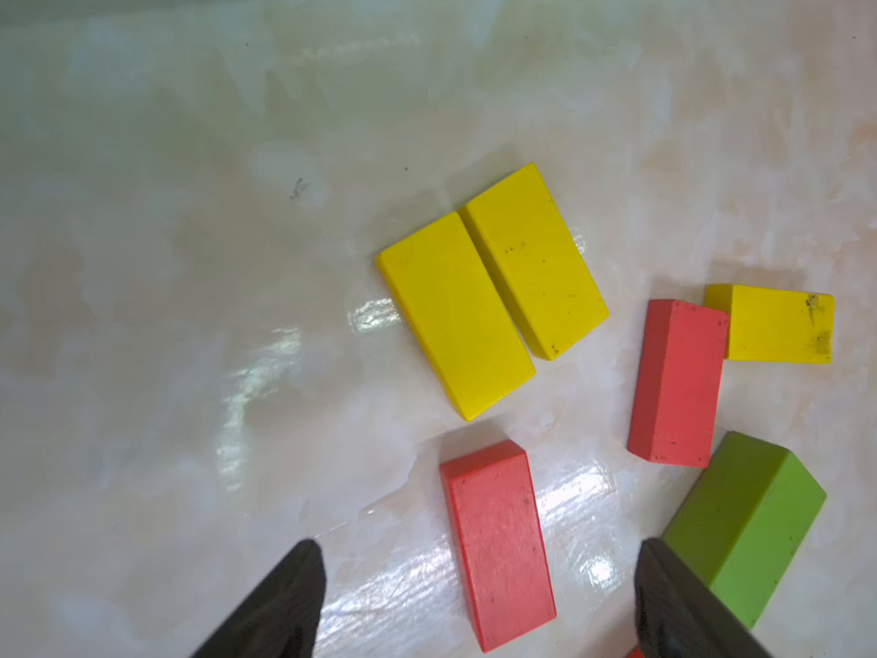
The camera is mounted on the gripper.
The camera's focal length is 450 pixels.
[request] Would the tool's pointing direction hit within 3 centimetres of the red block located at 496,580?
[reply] no
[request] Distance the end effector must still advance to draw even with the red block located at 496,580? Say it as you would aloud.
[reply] three centimetres
